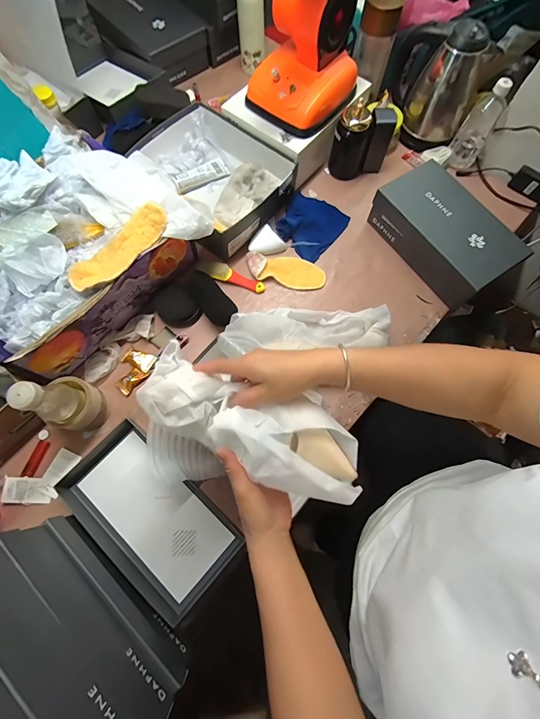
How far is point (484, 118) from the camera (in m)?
0.731
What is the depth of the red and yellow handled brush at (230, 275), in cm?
72.0
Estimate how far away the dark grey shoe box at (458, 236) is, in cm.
71.5
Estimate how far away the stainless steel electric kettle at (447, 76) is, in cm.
77.0
